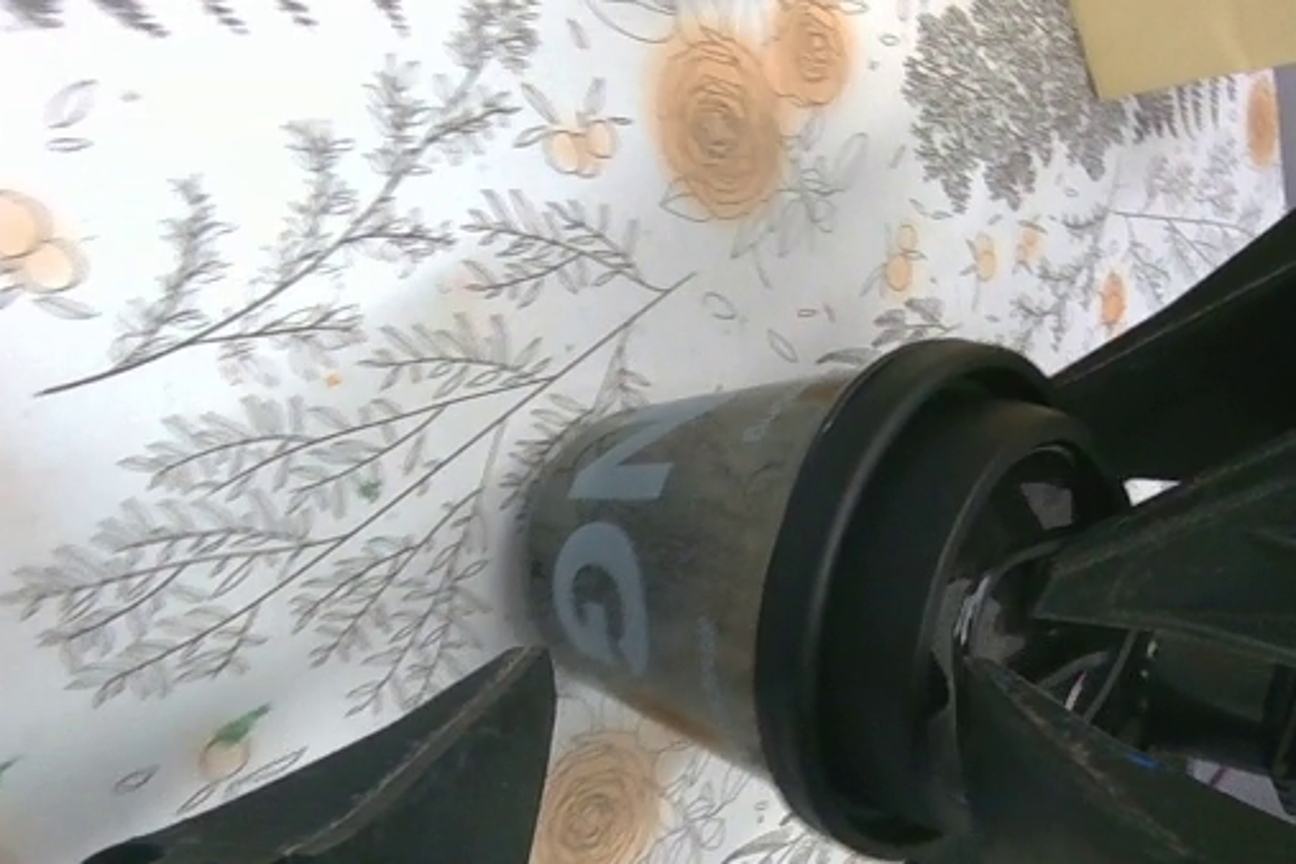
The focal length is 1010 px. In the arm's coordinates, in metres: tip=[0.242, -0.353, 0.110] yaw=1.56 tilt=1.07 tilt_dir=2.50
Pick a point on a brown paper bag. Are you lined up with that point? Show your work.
Brown paper bag: pixel (1174, 8)
Going straight down, the gripper lands at: (750, 677)
Offset right in the picture ≈ 0.246 m
Offset up in the picture ≈ 0.187 m
Picture right, in the arm's axes = (cos(yaw), sin(yaw)) = (cos(1.56), sin(1.56)) = (0.011, 1.000)
Picture up, in the arm's axes = (-sin(yaw), cos(yaw)) = (-1.000, 0.011)
Move = offset right × picture right + offset up × picture up = 0.246 × (0.011, 1.000) + 0.187 × (-1.000, 0.011) = (-0.184, 0.248) m
Goal = tip + move = (0.242, -0.353) + (-0.184, 0.248) = (0.058, -0.105) m
Length of the move = √((-0.184)² + 0.248²) = 0.309 m
Lined up (within 0.02 m)? 0.309 ≥ 0.02, so no
